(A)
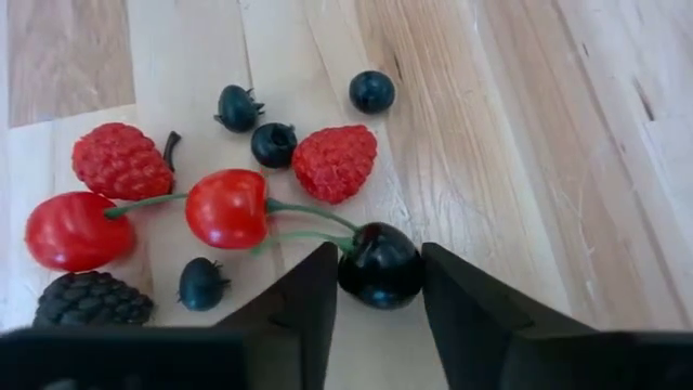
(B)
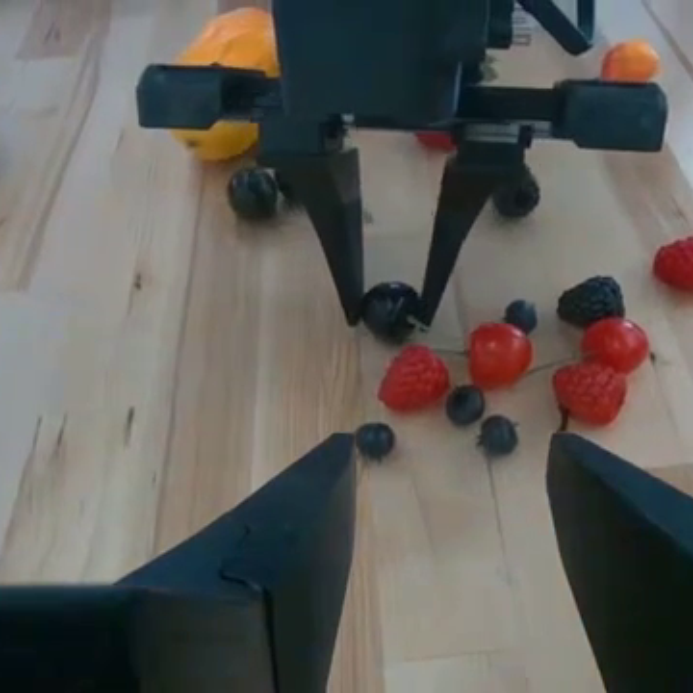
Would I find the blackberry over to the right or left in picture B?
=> right
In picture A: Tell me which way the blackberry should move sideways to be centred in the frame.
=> right
